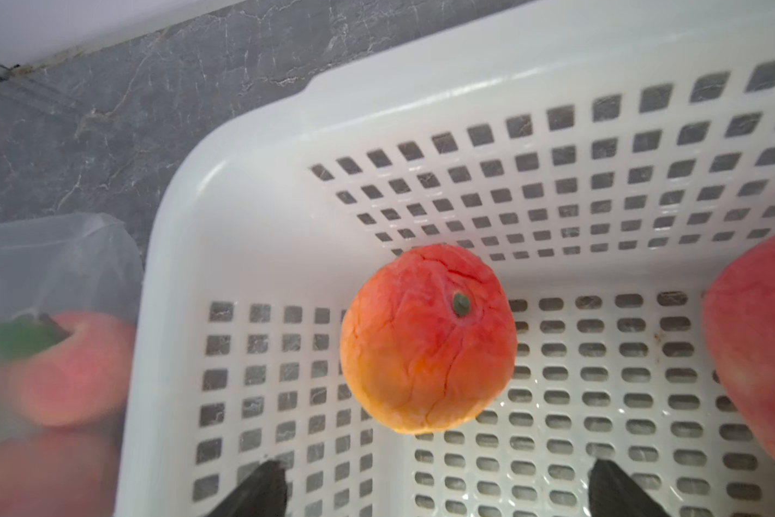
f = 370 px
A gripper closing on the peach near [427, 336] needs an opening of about 0.063 m.
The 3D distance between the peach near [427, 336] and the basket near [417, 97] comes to 0.064 m.
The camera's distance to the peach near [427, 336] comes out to 0.115 m.
